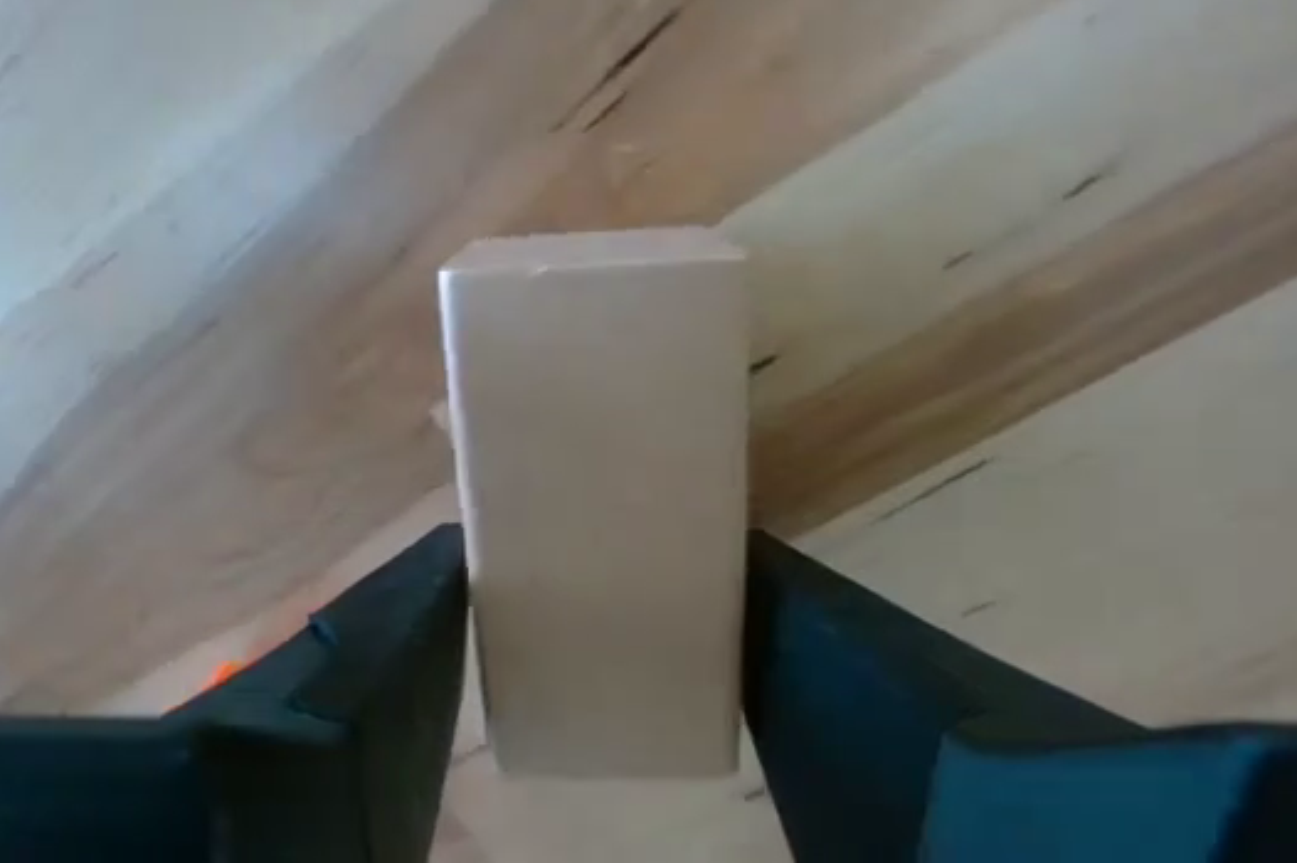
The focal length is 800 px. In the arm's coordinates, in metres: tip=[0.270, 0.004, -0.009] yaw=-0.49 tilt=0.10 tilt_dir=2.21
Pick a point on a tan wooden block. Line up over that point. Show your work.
Tan wooden block: at (600, 472)
Going straight down, the gripper lands at: (607, 565)
Error right in the image ≈ -0.001 m
Error up in the image ≈ 0.021 m
Image right, in the arm's axes = (cos(yaw), sin(yaw)) = (cos(-0.49), sin(-0.49)) = (0.882, -0.471)
Image up, in the arm's axes = (-sin(yaw), cos(yaw)) = (0.471, 0.882)
Move = error right × image right + error up × image up = -0.001 × (0.882, -0.471) + 0.021 × (0.471, 0.882) = (0.009, 0.019) m
Goal = tip + move = (0.270, 0.004) + (0.009, 0.019) = (0.279, 0.023) m
Length of the move = √(0.009² + 0.019²) = 0.021 m
Lined up already (within 0.02 m)? 0.021 ≥ 0.02, so no
